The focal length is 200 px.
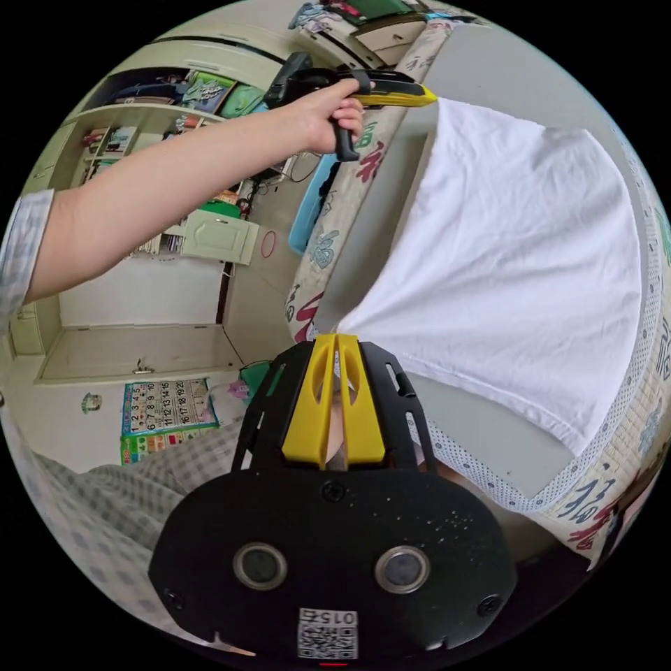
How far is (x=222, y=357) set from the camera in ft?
7.87

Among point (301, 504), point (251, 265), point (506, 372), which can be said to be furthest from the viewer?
point (251, 265)

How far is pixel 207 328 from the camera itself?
2892 millimetres

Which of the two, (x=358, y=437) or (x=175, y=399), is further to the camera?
(x=175, y=399)

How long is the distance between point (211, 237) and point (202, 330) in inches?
63.01

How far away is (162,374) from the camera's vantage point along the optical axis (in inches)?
65.46

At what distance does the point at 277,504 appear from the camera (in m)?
0.04

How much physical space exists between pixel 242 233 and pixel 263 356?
153.7cm

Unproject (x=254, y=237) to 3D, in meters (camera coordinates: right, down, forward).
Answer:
(-1.059, -1.307, 2.203)

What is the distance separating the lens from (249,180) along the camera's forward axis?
2.08 meters

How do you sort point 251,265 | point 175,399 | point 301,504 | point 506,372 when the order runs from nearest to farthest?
1. point 301,504
2. point 506,372
3. point 175,399
4. point 251,265

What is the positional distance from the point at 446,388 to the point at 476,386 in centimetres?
4.3

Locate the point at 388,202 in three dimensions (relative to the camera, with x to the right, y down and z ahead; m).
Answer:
(0.096, -0.253, 0.303)

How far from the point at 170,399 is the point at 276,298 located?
148.2 centimetres

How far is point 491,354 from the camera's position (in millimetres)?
210

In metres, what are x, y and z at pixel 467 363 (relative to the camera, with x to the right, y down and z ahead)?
(0.173, 0.031, 0.224)

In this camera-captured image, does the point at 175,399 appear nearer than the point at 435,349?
No

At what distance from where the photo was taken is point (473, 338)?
225 millimetres

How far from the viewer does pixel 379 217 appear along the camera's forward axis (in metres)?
0.32

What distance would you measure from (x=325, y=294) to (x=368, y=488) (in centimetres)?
39.5

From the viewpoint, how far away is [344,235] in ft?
1.25

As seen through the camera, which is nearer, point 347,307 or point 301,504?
point 301,504

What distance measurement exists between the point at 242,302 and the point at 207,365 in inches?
37.60
